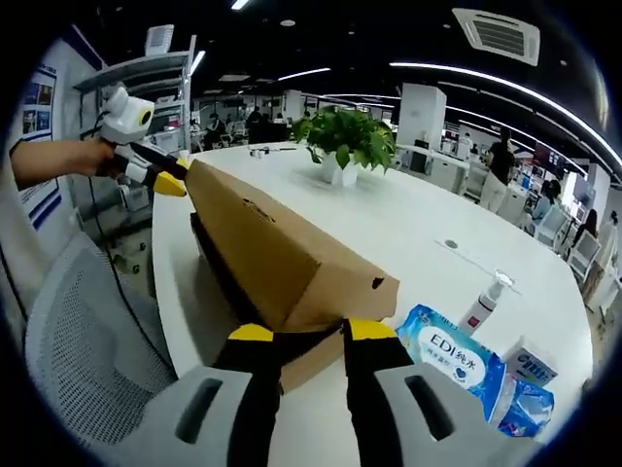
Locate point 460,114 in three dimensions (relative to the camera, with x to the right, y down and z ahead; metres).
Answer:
(4.518, -3.534, 4.277)

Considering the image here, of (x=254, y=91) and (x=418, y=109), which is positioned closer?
(x=418, y=109)

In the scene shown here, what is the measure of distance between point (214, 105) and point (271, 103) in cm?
189.0

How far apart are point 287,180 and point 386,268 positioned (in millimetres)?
528

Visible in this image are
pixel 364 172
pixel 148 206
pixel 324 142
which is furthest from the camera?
pixel 148 206

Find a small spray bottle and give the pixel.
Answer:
(483, 306)

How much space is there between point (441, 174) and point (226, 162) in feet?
9.460

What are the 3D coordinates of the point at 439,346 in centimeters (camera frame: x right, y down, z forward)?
(14.7, 13.4, 17.3)

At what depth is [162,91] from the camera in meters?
2.305

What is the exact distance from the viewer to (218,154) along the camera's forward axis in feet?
4.130

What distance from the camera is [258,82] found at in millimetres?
5192

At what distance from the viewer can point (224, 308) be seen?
256 mm

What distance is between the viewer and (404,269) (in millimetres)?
356

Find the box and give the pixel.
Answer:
[277, 263]

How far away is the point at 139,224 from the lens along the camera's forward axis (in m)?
1.802

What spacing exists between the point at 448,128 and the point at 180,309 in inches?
287.62

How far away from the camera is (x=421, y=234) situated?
46.9 cm

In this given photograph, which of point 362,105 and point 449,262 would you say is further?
point 362,105

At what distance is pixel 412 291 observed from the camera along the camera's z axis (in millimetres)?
306
